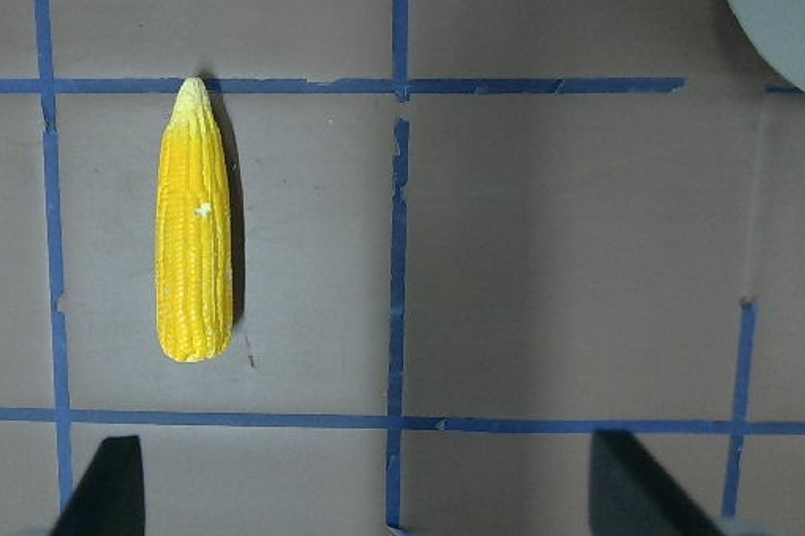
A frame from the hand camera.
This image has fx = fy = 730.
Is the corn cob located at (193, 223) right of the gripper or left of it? left
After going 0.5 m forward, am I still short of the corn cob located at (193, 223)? No
